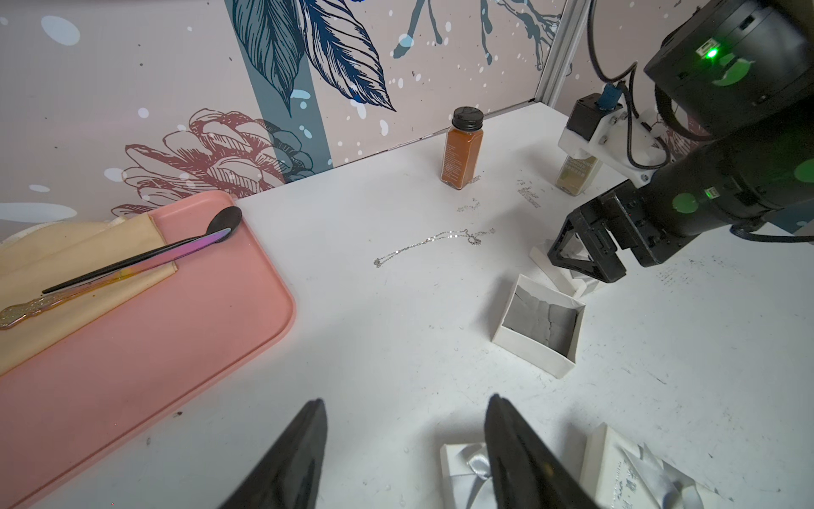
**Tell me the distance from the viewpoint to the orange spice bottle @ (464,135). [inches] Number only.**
15.8

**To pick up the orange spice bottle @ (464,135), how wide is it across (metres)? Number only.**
0.049

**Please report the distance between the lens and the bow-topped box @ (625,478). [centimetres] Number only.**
20.2

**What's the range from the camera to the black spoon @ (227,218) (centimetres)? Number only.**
37.7

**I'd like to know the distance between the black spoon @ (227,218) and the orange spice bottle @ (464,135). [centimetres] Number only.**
33.8

